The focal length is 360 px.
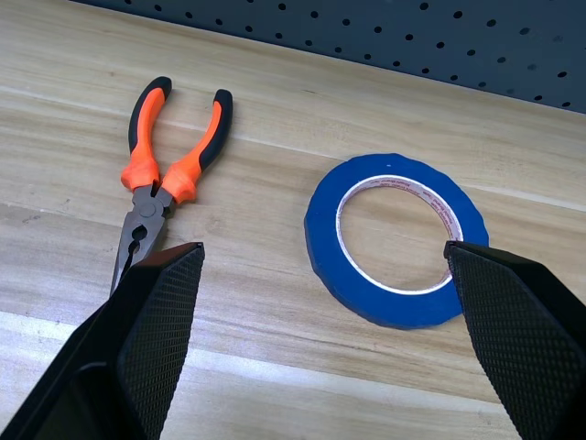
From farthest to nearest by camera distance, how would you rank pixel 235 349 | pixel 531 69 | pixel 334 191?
pixel 531 69, pixel 334 191, pixel 235 349

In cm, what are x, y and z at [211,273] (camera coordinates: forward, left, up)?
(20.6, 4.4, -3.1)

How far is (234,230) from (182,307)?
134 millimetres

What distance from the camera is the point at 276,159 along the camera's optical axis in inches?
9.71

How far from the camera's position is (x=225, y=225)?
22.0cm

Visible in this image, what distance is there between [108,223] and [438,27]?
0.27 metres

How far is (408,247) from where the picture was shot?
232mm

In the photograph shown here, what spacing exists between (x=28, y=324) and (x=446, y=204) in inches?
9.93

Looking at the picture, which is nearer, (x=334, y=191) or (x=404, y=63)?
(x=334, y=191)

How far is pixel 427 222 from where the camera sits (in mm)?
242

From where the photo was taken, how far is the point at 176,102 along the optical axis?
0.26m

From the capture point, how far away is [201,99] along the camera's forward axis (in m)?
0.26

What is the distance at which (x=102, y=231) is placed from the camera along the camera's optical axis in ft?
0.68

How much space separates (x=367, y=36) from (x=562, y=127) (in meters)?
0.18

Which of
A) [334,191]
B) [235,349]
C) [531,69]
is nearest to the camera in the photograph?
[235,349]

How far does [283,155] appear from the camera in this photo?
24.9 cm

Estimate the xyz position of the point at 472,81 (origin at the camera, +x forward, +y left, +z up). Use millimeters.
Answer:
(302, -155, 116)

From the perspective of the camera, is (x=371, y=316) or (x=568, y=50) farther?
(x=568, y=50)

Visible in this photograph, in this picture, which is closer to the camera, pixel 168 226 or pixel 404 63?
pixel 168 226

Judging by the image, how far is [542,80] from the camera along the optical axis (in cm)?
29.1

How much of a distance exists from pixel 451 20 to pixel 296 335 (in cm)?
24.5

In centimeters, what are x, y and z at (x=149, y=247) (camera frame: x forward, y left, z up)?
(19.3, 7.4, -1.5)

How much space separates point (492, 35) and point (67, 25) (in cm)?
32.1
